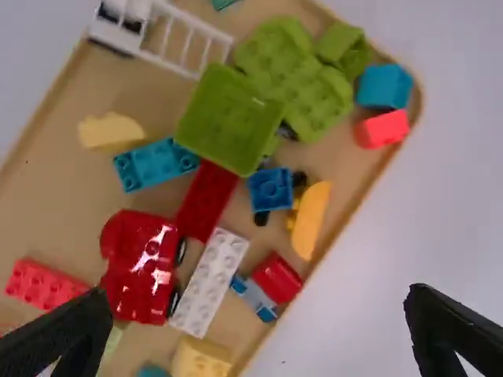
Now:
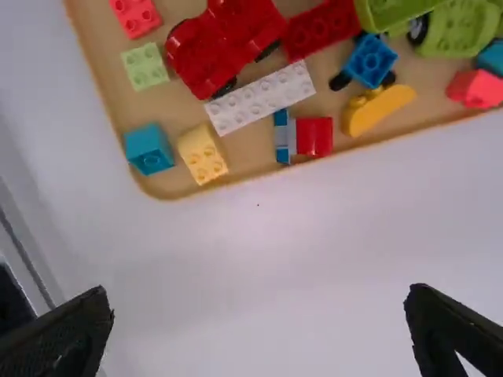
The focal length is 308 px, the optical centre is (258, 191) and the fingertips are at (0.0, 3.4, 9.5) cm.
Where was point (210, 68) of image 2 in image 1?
[147, 302]
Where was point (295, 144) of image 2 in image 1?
[268, 297]
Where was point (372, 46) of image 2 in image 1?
[260, 177]
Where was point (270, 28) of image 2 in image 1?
[166, 235]
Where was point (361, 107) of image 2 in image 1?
[293, 230]
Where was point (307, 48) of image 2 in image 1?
[211, 219]
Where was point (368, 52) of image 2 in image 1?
[261, 183]
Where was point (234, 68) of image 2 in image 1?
[165, 285]
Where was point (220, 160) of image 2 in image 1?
[216, 362]
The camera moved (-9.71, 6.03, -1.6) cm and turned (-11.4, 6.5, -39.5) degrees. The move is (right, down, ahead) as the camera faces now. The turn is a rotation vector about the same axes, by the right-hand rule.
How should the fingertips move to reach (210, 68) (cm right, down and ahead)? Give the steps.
Match in image 1: (147, 302)
Lens distortion: small
With the camera's turn undone = (147, 302) rotated by (11.4, -6.5, 39.5) degrees = (84, 136)
Shift in x = 84 - 210 = -126 px
Pixels from centre = 84 - 258 = -174 px
Depth = (focal length * move right - pixels from centre * move ahead) / shift = (308 * (-9.71) - (-174) * (-1.6)) / (-126) = (-2990.68 - 278.4) / (-126) = -3269.08 / (-126) = 25.9 cm
Right of the camera = (x - centre x) * depth / focal length = (210 - 258) * 25.9 / 308 = -4.0 cm
Down from the camera = (y - centre y) * depth / focal length = (68 - 191) * 25.9 / 308 = -10.3 cm
Offset = (right, down, depth) - fingertips = (-4.0, -10.3, 25.9) - (0.0, 3.4, 9.5) = (-4.0, -13.7, 16.4) cm
Would the fingertips close on that exact spot? no
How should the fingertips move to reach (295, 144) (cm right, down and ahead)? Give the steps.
Match in image 1: (268, 297)
Lens distortion: small
With the camera's turn undone = (268, 297) rotated by (11.4, -6.5, 39.5) degrees = (188, 209)
Shift in x = 188 - 295 = -107 px
Pixels from centre = 188 - 258 = -70 px
Depth = (focal length * move right - pixels from centre * move ahead) / shift = (308 * (-9.71) - (-70) * (-1.6)) / (-107) = (-2990.68 - 112) / (-107) = -3102.68 / (-107) = 29.0 cm
Right of the camera = (x - centre x) * depth / focal length = (295 - 258) * 29.0 / 308 = 3.5 cm
Down from the camera = (y - centre y) * depth / focal length = (144 - 191) * 29.0 / 308 = -4.4 cm
Offset = (right, down, depth) - fingertips = (3.5, -4.4, 29.0) - (0.0, 3.4, 9.5) = (3.5, -7.8, 19.5) cm
Would the fingertips close on that exact spot? no
